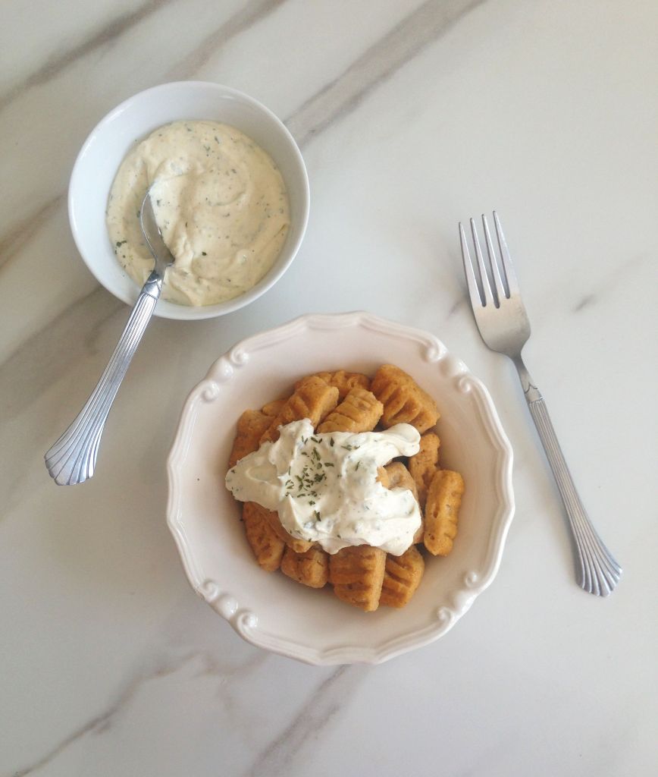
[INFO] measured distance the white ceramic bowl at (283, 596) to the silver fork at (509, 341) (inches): 6.7
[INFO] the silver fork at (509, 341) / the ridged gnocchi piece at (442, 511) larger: silver fork
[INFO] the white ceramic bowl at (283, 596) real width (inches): 6.1
